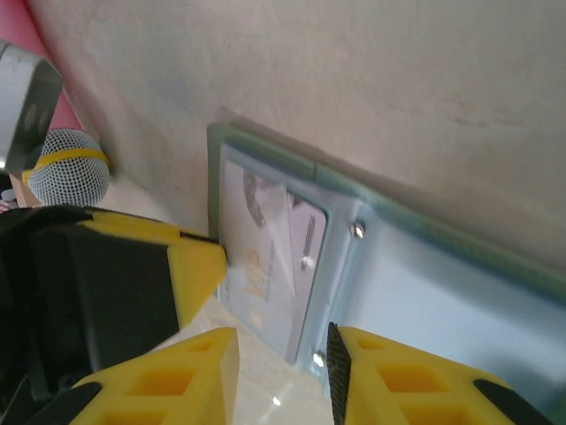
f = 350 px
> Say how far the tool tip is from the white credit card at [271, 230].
Around 5.9 cm
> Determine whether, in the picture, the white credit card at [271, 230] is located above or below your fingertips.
Above
